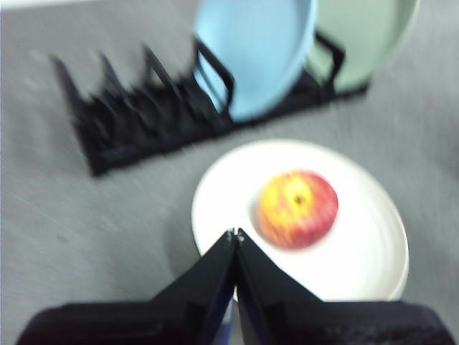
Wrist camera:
How far apart are the apple at pixel (297, 208) and the plate at pixel (358, 251) in real space, point to point? A rough figure will do.
Around 9 centimeters
Any idea how wide the apple at pixel (297, 208) is? A rough figure will do.
Around 7 centimeters
